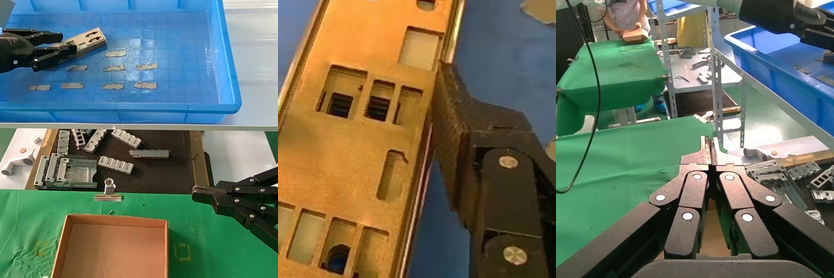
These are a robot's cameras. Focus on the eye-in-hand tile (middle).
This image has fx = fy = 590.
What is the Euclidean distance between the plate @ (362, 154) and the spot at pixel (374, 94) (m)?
Roughly 0.020 m

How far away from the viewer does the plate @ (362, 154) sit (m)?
Roughly 0.163 m

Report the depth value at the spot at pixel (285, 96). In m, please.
Roughly 0.170 m

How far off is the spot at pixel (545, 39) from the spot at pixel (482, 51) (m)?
Roughly 0.023 m

